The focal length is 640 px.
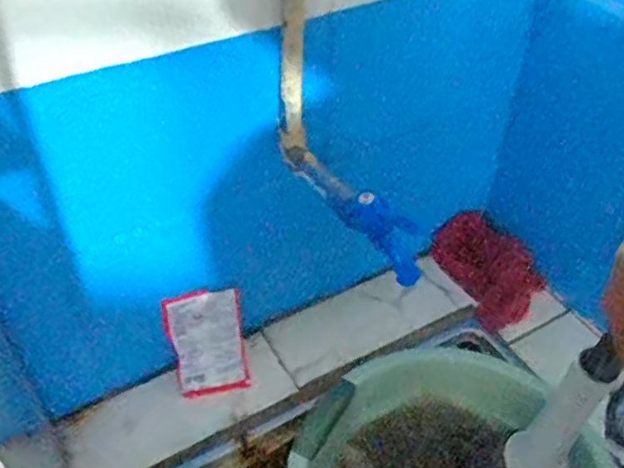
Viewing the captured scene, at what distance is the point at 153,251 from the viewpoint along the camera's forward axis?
690 mm

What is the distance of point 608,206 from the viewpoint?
81.4cm

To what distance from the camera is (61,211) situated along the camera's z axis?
0.593m

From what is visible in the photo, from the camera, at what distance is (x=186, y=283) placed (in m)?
0.738

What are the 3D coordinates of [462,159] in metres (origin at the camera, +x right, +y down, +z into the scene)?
(0.206, -0.102, 0.869)

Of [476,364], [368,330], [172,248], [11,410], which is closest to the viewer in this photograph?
[11,410]

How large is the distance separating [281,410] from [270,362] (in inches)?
2.75

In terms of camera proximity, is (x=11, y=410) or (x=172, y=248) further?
(x=172, y=248)

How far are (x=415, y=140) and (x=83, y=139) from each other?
0.438 meters

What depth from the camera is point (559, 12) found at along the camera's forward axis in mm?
721

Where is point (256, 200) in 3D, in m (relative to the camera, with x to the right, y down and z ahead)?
(-0.064, -0.039, 0.740)

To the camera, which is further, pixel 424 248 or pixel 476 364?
pixel 424 248

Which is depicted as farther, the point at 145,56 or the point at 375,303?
the point at 375,303

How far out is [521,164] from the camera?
851mm

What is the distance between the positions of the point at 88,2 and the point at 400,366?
527mm

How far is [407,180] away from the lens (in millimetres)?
881

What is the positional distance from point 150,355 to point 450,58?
1.659 ft

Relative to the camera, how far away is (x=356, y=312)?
0.886m

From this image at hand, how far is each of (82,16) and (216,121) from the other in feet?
0.568

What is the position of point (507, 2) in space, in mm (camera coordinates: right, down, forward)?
(226, -268, 731)

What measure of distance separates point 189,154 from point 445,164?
377mm

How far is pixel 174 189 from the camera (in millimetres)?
671

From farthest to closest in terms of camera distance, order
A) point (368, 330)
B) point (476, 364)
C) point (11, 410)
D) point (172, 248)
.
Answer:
point (368, 330) > point (476, 364) > point (172, 248) > point (11, 410)
